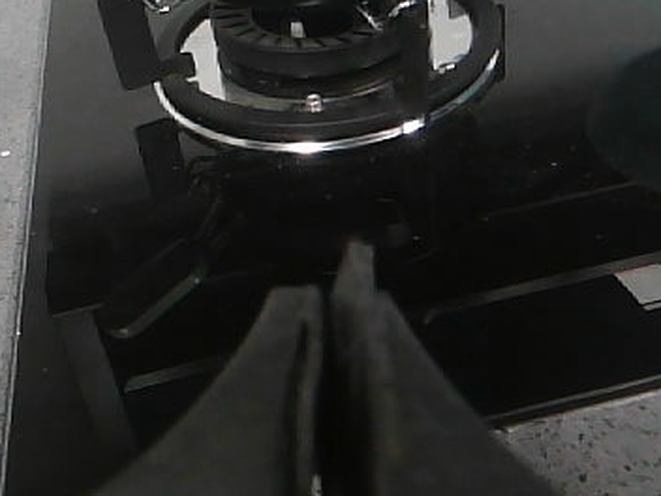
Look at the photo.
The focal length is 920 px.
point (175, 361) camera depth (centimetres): 32.8
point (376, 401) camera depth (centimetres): 9.1
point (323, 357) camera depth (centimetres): 10.9
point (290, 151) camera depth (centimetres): 40.5
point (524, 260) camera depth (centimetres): 34.5
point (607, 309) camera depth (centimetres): 32.3
